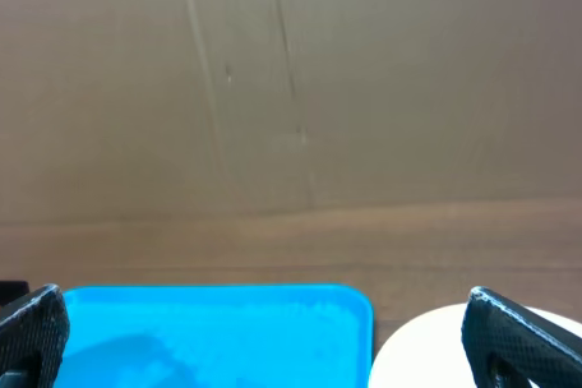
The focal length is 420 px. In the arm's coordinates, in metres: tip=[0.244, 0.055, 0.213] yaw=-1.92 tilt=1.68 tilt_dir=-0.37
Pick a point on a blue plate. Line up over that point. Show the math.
Blue plate: pixel (160, 336)
Going straight down, the gripper lands: below the picture
Error right in the picture ≈ -0.162 m
Error up in the picture ≈ 0.277 m
Picture right, in the arm's axes = (cos(yaw), sin(yaw)) = (cos(-1.92), sin(-1.92)) = (-0.342, -0.940)
Picture up, in the arm's axes = (-sin(yaw), cos(yaw)) = (0.940, -0.342)
Move = error right × picture right + error up × picture up = -0.162 × (-0.342, -0.940) + 0.277 × (0.940, -0.342) = (0.316, 0.058) m
New position = tip + move = (0.244, 0.055) + (0.316, 0.058) = (0.560, 0.113) m
Distance to move = √(0.316² + 0.058²) = 0.321 m
Lined up before the move (within 0.02 m)? 0.321 ≥ 0.02, so no
